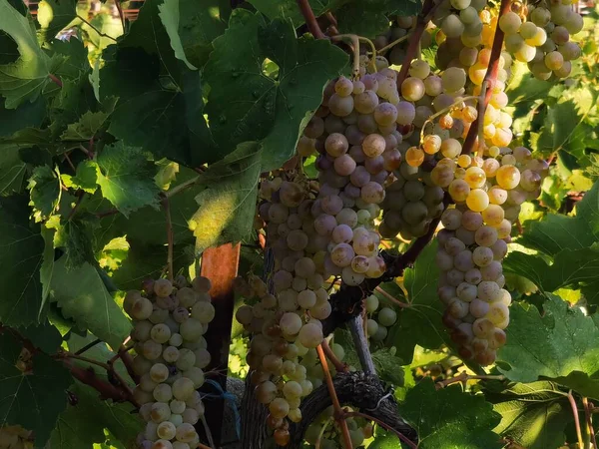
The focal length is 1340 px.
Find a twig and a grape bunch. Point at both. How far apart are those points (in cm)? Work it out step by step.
Twig: at (169, 236), depth ≈ 115.6 cm
Grape bunch: at (481, 244), depth ≈ 109.7 cm
Offset across the image ≈ 26.1 cm
Depth offset = 115.6 - 109.7 = 5.9 cm
Straight-line distance = √(offset across the image² + depth offset²) = √(26.1² + 5.9²) = 26.8 cm
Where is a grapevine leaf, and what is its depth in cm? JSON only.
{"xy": [262, 93], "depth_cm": 109.1}
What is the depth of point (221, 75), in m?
1.094
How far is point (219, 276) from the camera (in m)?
1.419
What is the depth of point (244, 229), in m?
1.035
